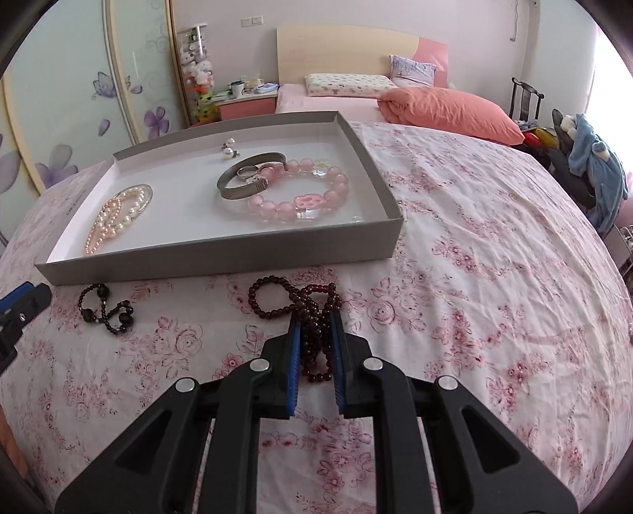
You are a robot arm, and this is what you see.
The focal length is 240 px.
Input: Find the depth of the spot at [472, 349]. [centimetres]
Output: about 11cm
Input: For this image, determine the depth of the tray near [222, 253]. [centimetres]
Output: about 13cm
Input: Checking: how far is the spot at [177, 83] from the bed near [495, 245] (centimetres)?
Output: about 235cm
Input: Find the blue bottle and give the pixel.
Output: I can't tell, because I don't see any blue bottle.
